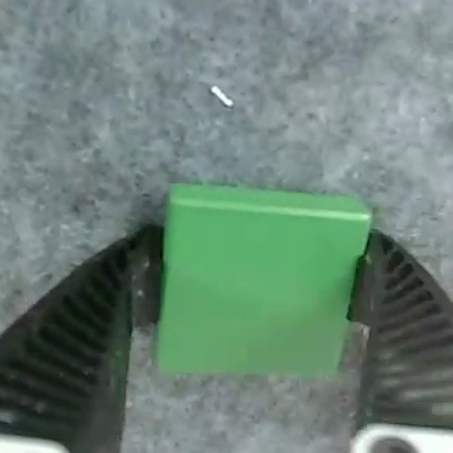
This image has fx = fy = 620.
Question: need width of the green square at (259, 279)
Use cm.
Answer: ~3.6 centimetres

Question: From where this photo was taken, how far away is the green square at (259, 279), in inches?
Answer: ~4.5 inches

